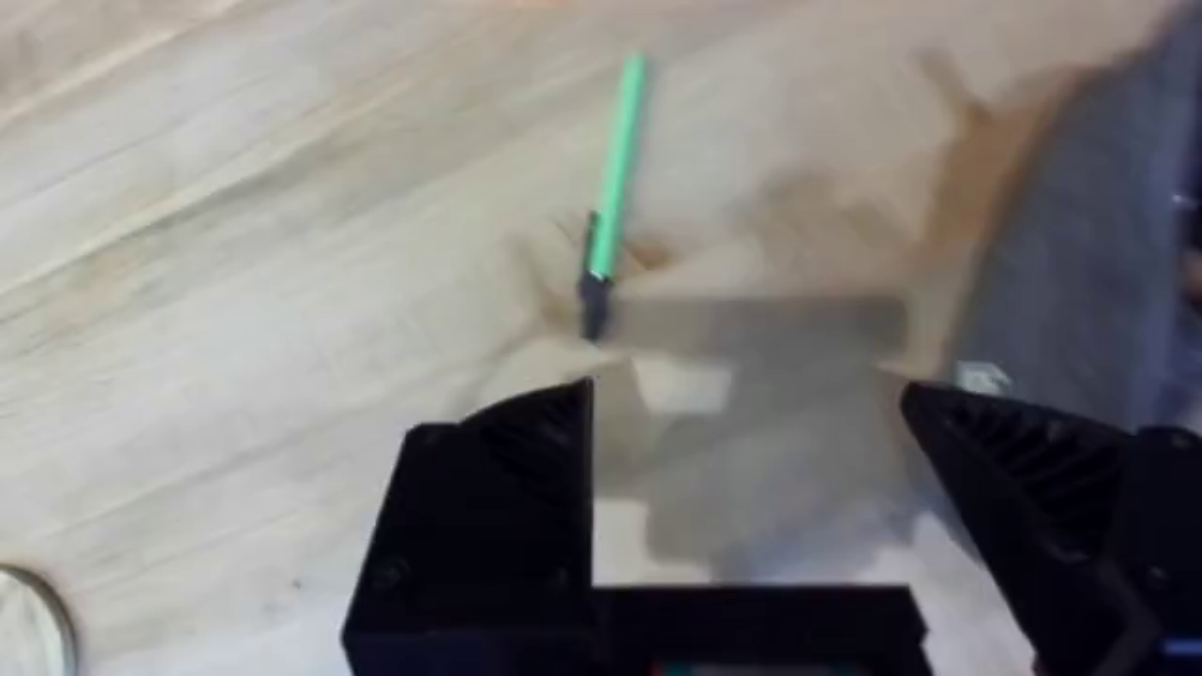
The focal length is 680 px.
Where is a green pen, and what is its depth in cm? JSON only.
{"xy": [607, 216], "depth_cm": 34.0}
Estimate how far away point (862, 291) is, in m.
0.331
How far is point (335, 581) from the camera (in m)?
0.357
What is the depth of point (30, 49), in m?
0.395
